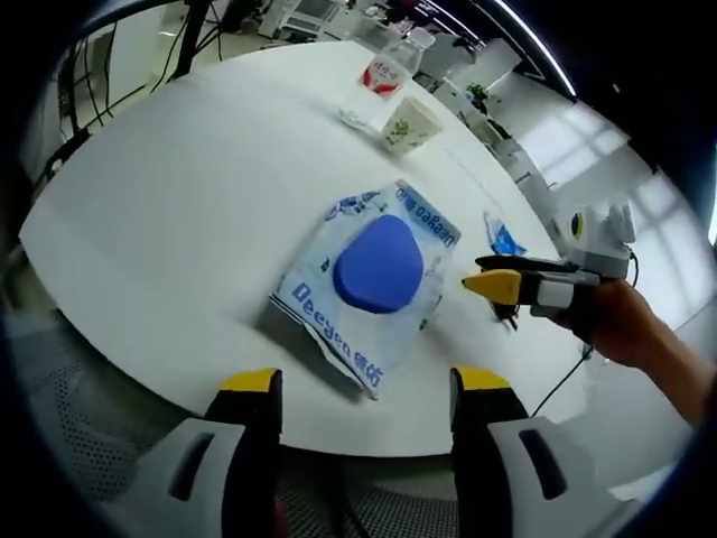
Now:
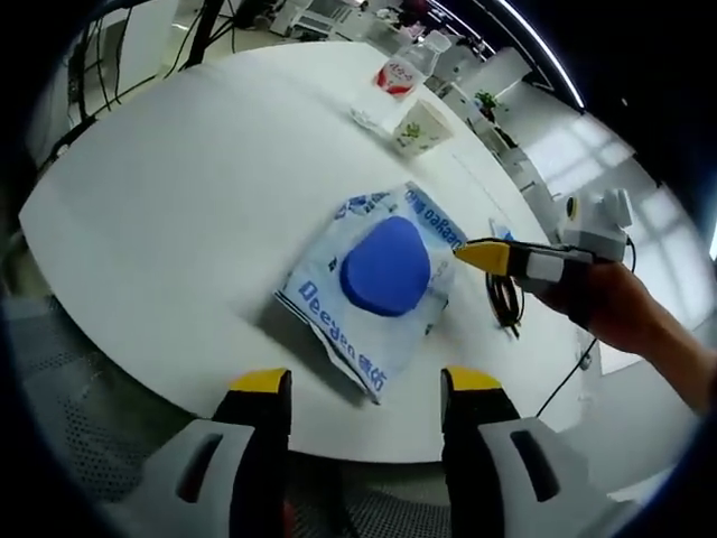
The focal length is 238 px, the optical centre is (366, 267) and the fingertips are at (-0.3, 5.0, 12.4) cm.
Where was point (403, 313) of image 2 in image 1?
[397, 309]
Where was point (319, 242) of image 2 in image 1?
[312, 244]
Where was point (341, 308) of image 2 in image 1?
[334, 308]
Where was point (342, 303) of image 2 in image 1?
[335, 302]
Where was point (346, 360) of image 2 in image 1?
[341, 358]
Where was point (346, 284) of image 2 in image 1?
[339, 283]
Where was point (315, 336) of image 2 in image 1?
[310, 336]
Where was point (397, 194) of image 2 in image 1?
[387, 193]
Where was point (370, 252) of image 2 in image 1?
[362, 252]
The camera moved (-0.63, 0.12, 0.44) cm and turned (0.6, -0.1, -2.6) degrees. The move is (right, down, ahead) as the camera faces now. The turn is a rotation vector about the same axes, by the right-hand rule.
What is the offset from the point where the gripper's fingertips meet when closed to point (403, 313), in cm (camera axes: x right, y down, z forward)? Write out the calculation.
In image 1: (397, 309)
Lens distortion: small
With the camera's turn undone = (397, 309) rotated by (-0.6, 0.1, 2.6) degrees = (395, 313)
Parallax in x = 395 - 403 = -8 px, too small to triangulate
Estimated depth: about 19.8 cm
Right of the camera = (x - centre x) * depth / focal length = (403 - 366) * 19.8 / 238 = 3.1 cm
Down from the camera = (y - centre y) * depth / focal length = (313 - 267) * 19.8 / 238 = 3.8 cm
Offset = (right, down, depth) - fingertips = (3.1, 3.8, 19.8) - (-0.3, 5.0, 12.4) = (3.4, -1.2, 7.4) cm
Between the fingers? no
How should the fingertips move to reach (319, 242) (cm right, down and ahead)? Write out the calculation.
In image 1: (312, 244)
Lens distortion: small
With the camera's turn undone = (312, 244) rotated by (-0.6, 0.1, 2.6) degrees = (314, 244)
Parallax in x = 314 - 319 = -5 px, too small to triangulate
Estimated depth: about 17.6 cm
Right of the camera = (x - centre x) * depth / focal length = (319 - 366) * 17.6 / 238 = -3.5 cm
Down from the camera = (y - centre y) * depth / focal length = (242 - 267) * 17.6 / 238 = -1.8 cm
Offset = (right, down, depth) - fingertips = (-3.5, -1.8, 17.6) - (-0.3, 5.0, 12.4) = (-3.2, -6.8, 5.2) cm
Between the fingers? no
